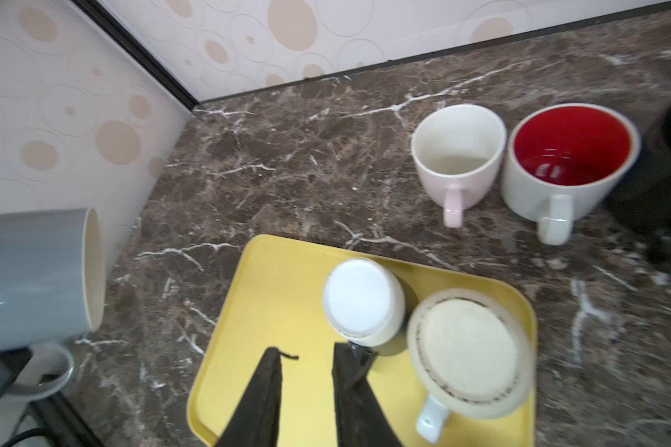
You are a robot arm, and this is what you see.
If I want to set a napkin beside the grey mug near [6, 276] on the side away from the pink mug near [459, 157], which side of the grey mug near [6, 276] is that in the image, left or right?
left
Suppose the frame gets spun around a half turn. Would the grey mug near [6, 276] then be to the right or left of the red-lined mug near [570, 161]?
right
If you subtract the horizontal image position of the pink mug near [459, 157] from that of the red-lined mug near [570, 161], measured from the left edge, is the result positive?
yes
